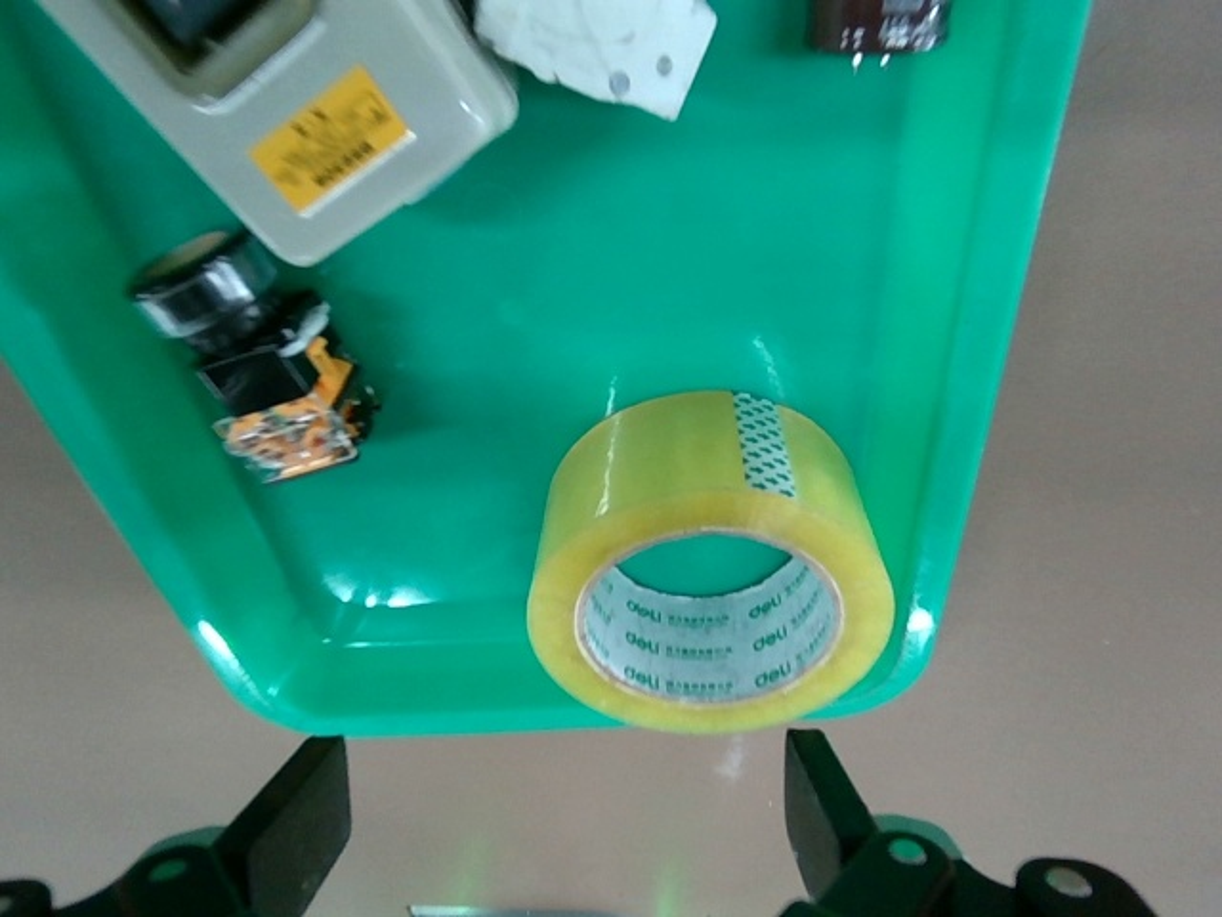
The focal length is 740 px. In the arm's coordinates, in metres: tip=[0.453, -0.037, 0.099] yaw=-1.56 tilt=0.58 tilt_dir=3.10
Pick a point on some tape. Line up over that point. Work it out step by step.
Tape: pixel (711, 560)
Spot straight below the gripper: (586, 560)
Offset right in the image ≈ 0.041 m
Offset up in the image ≈ -0.049 m
Image right, in the arm's axes = (cos(yaw), sin(yaw)) = (cos(-1.56), sin(-1.56)) = (0.011, -1.000)
Image up, in the arm's axes = (-sin(yaw), cos(yaw)) = (1.000, 0.011)
Move = offset right × image right + offset up × image up = 0.041 × (0.011, -1.000) + (-0.049) × (1.000, 0.011) = (-0.049, -0.042) m
Target = tip + move = (0.453, -0.037) + (-0.049, -0.042) = (0.404, -0.079) m
Distance to move = √((-0.049)² + (-0.042)²) = 0.065 m
Lined up already (within 0.02 m)? 0.065 ≥ 0.02, so no
